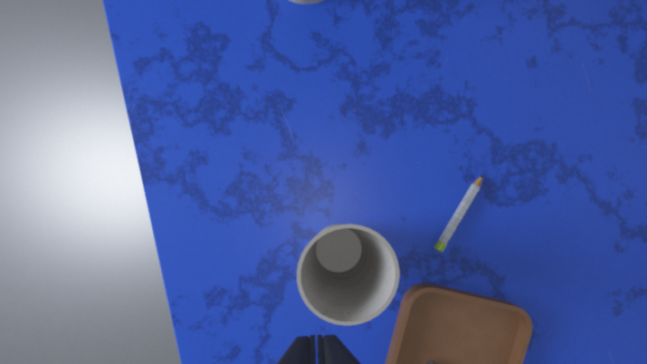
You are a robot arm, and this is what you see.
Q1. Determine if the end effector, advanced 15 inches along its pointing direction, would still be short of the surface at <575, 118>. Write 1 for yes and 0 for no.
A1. 0

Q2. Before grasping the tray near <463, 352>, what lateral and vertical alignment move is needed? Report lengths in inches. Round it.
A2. right by 7, down by 5

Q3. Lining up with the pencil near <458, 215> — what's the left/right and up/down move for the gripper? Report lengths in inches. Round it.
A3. right by 6, up by 1

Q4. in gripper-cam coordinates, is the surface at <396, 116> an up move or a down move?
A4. up

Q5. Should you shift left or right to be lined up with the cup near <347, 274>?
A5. right

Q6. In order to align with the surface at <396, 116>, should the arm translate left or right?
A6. right

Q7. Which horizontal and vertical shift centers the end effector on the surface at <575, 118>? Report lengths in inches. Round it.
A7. right by 11, up by 6

